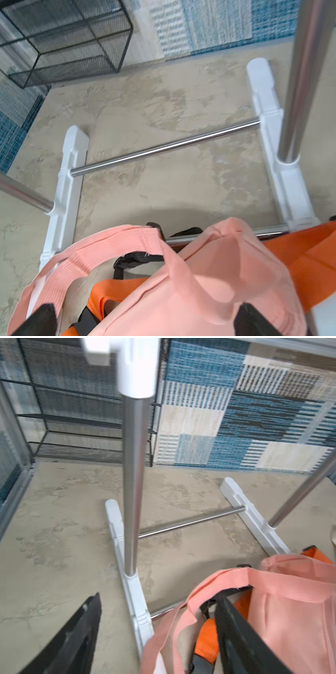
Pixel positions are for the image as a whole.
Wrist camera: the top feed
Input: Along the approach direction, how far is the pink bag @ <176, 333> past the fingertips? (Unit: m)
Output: 0.090 m
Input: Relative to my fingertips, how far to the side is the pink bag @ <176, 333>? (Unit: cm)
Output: Right 3.1 cm
